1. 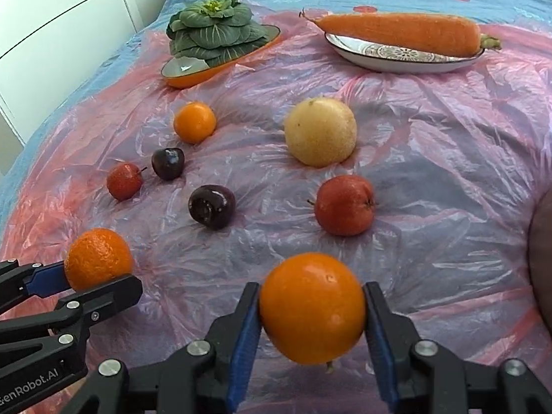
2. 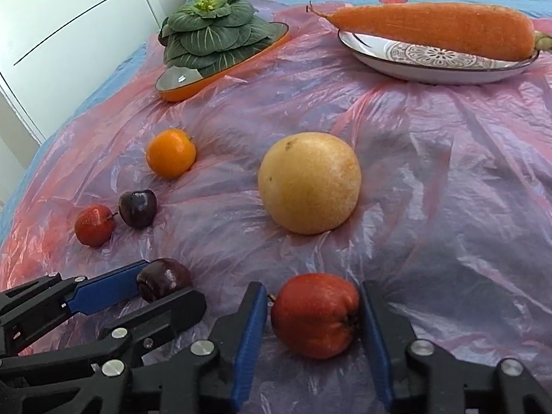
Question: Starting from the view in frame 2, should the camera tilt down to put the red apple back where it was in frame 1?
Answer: Yes

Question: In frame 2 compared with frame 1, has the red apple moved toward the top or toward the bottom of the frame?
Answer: Toward the bottom

